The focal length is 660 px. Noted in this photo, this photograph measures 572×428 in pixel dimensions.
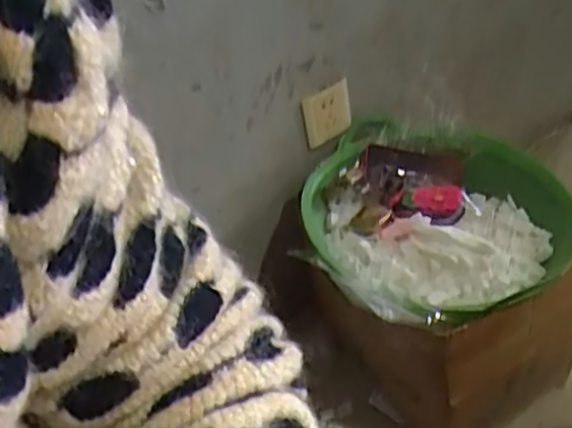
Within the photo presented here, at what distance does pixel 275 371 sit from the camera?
289 mm

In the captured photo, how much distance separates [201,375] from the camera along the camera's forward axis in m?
0.275

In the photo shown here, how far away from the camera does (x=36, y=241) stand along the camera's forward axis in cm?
19.9

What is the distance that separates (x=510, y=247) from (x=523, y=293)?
0.168 meters

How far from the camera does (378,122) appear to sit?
104.6 cm

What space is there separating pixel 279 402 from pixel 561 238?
2.695 ft

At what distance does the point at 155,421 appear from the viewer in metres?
0.271

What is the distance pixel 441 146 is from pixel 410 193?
6.02 inches

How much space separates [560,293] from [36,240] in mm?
814

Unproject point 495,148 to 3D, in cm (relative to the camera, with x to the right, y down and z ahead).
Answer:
(32.8, -10.3, 101.6)

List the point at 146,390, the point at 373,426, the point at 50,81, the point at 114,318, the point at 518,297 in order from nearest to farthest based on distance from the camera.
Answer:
1. the point at 50,81
2. the point at 114,318
3. the point at 146,390
4. the point at 518,297
5. the point at 373,426

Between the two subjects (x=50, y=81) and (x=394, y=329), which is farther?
(x=394, y=329)

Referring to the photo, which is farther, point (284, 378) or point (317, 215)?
point (317, 215)

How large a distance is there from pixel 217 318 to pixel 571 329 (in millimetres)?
784

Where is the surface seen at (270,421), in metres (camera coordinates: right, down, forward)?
(-0.006, 0.085, 0.270)

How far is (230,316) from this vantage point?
29.6cm

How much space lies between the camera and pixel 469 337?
2.627 ft

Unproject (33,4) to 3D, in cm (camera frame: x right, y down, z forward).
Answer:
(-6.8, -5.7, 18.2)

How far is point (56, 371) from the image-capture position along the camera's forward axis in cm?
24.8

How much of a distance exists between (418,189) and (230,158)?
0.921 ft

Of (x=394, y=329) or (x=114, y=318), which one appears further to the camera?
(x=394, y=329)

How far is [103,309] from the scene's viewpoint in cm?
24.1

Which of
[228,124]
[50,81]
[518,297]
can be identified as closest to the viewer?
[50,81]
